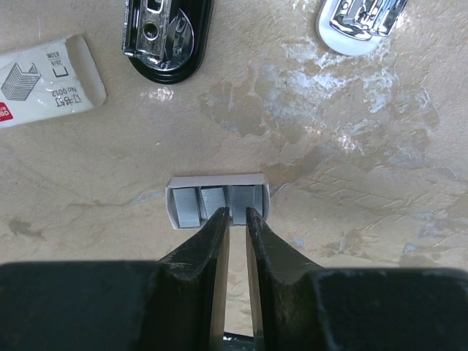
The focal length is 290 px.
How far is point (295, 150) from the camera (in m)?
0.160
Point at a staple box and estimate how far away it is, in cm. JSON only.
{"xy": [48, 80], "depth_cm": 12.9}
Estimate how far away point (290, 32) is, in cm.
13.2
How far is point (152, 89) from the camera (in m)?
0.146
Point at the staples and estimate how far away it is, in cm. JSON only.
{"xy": [215, 200], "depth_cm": 16.1}
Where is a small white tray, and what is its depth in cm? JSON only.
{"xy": [218, 178], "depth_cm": 16.4}
